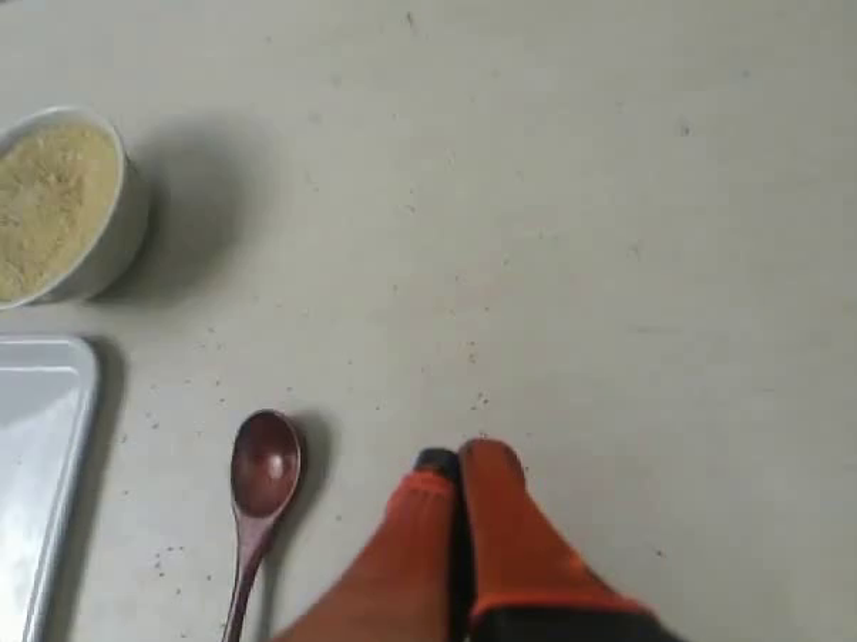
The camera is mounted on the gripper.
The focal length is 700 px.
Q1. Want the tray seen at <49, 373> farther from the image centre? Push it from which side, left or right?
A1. right

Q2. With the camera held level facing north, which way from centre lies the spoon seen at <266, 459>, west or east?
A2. west

